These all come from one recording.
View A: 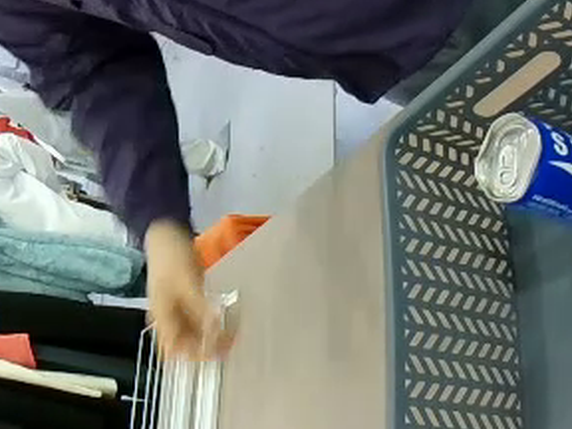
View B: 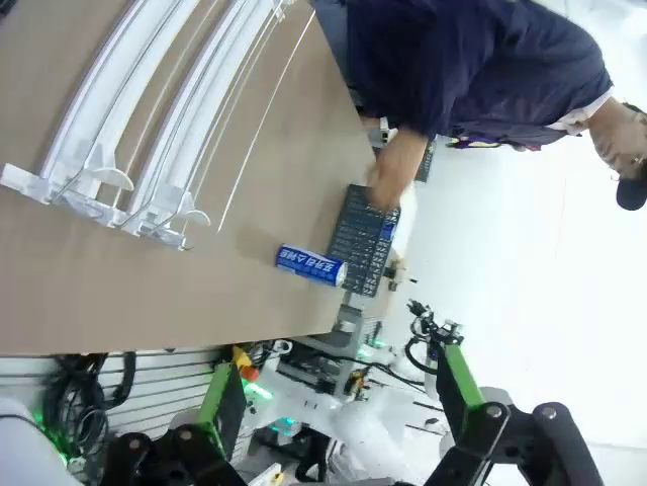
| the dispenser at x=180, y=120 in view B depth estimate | 0.372 m |
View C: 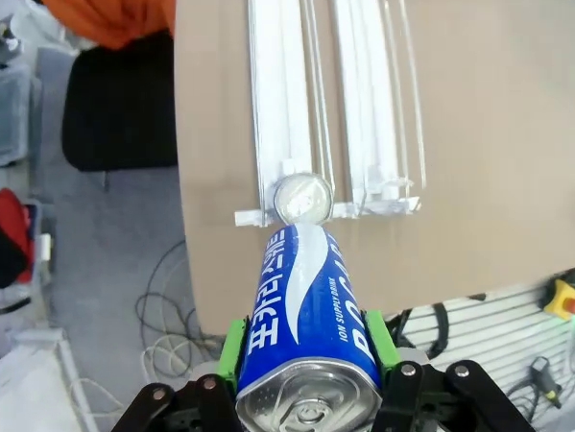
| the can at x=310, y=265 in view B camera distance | 0.709 m |
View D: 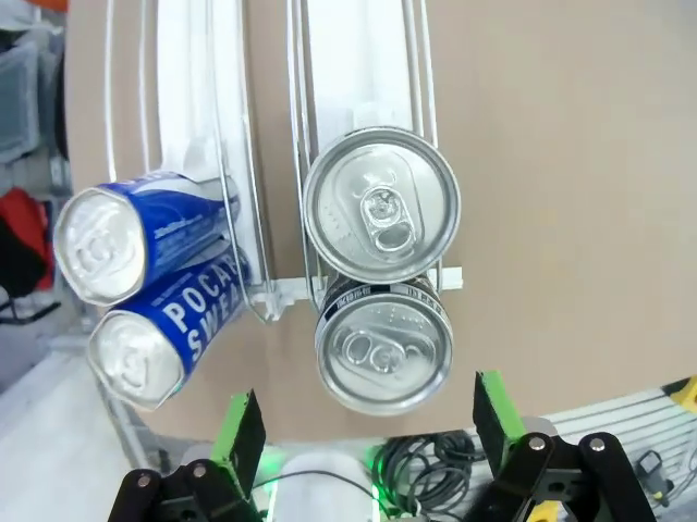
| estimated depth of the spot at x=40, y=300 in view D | 1.190 m |
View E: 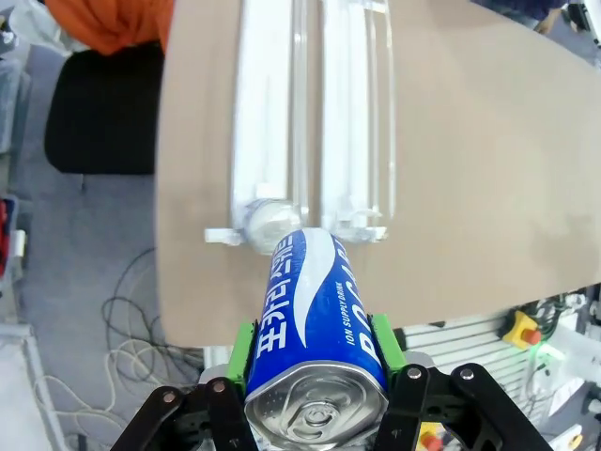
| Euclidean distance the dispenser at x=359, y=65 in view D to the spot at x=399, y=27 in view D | 0.040 m |
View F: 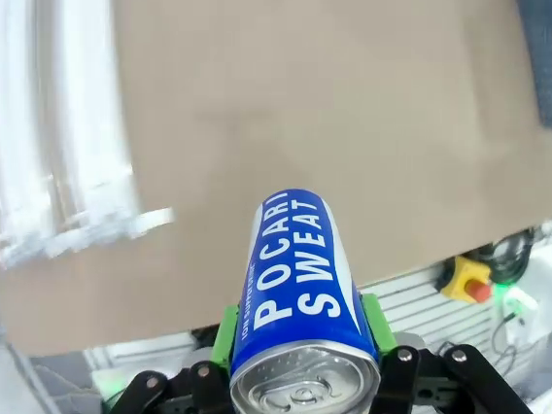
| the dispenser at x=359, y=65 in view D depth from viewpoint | 0.244 m |
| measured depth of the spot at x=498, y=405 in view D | 0.111 m |
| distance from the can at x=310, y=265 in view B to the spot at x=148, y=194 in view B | 0.396 m |
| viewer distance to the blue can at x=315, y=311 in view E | 0.116 m |
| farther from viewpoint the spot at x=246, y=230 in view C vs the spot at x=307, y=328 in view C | The spot at x=246, y=230 in view C |
